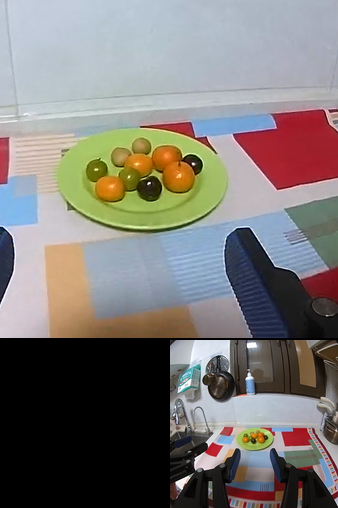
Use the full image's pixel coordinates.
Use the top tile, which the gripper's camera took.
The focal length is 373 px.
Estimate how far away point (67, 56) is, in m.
0.535
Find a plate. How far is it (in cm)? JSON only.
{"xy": [199, 210], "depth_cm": 41.3}
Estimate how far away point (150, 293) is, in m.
0.334
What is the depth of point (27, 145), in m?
0.549
